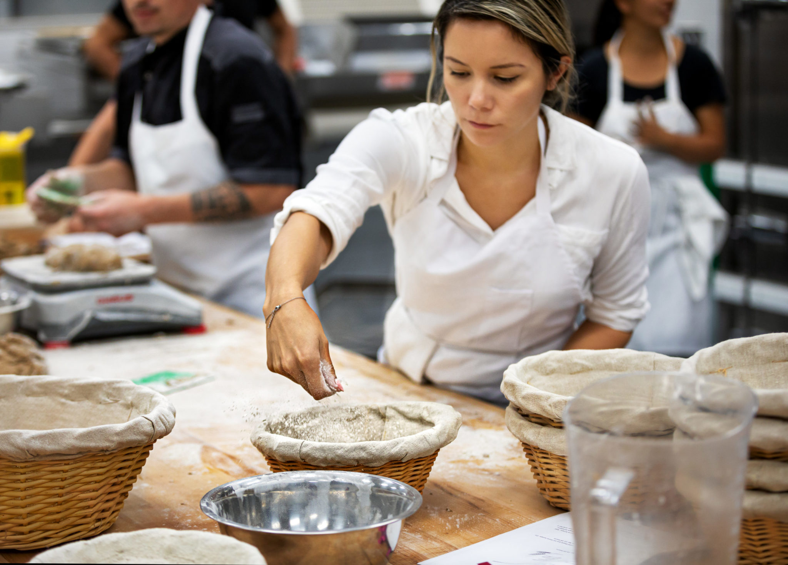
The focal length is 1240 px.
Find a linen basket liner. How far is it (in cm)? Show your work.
Position in the image: (154, 549)
Endpoints: (30, 561), (255, 549)
Size in the image = √((255 − 30)² + (561 − 549)²) = 225 px
Real size ≈ 22.3 cm
Depth = focal length × real size / size in the image = 1240 × 22.3 / 225 = 122.9 cm
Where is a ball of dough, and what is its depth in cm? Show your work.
Position in the image: (84, 258)
Endpoints: (44, 258), (122, 259)
Size in the image = √((122 − 44)² + (259 − 258)²) = 78 px
Real size ≈ 14.5 cm
Depth = focal length × real size / size in the image = 1240 × 14.5 / 78 = 230.5 cm
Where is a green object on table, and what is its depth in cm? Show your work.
Position in the image: (172, 380)
Endpoints: (133, 382), (212, 378)
Size in the image = √((212 − 133)² + (382 − 378)²) = 79 px
Real size ≈ 12.7 cm
Depth = focal length × real size / size in the image = 1240 × 12.7 / 79 = 199.3 cm
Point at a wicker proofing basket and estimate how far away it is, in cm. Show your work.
Position in the image: (387, 470)
Endpoints: (269, 465), (428, 471)
Size in the image = √((428 − 269)² + (471 − 465)²) = 159 px
Real size ≈ 18.7 cm
Depth = focal length × real size / size in the image = 1240 × 18.7 / 159 = 145.8 cm
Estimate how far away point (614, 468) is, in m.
1.156
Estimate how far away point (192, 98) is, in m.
2.595
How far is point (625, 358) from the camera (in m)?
1.541
